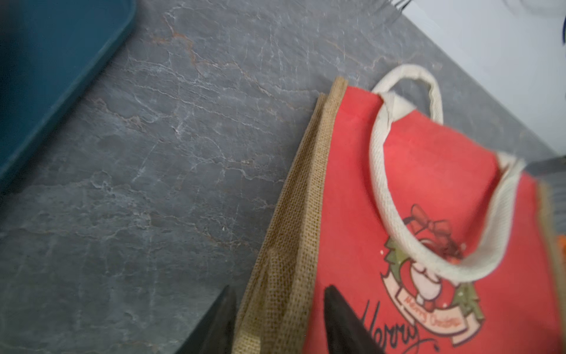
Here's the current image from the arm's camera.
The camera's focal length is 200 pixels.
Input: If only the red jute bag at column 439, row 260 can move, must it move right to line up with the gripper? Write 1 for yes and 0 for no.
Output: 0
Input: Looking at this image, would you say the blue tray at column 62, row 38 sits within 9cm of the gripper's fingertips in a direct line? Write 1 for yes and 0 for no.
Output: 0
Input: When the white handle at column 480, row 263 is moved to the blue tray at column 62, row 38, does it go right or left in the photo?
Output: left
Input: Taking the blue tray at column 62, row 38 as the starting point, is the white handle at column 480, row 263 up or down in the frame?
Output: down
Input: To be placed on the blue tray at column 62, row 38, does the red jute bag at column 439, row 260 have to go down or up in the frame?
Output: up
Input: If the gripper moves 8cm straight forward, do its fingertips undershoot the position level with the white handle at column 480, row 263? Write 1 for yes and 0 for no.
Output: 0
